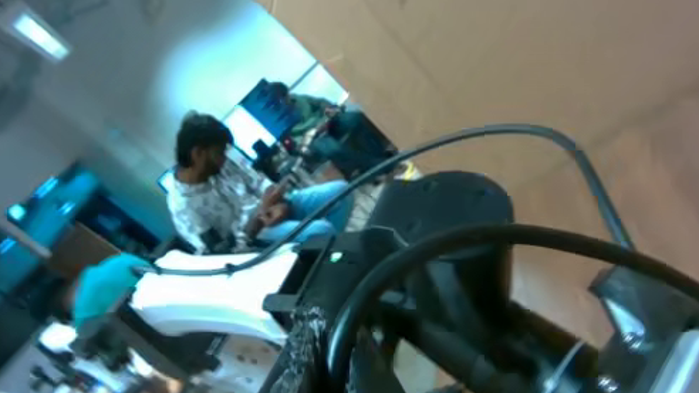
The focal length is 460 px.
Q1. Find the real distance, not the image one, between the point at (581, 75) and the point at (574, 102). (Unit: mm) Tell me briefly.
A1. Somewhere around 49 mm.

Q2. Estimate the depth separation of the point at (183, 3) relative to the point at (246, 307). (Unit: mm) Tell me briefly.
A2. Estimated 2888 mm.

Q3. How far is the point at (2, 170) located from the point at (246, 307)? (Unit: mm) Tell me briefly.
A3. They're about 4666 mm apart.

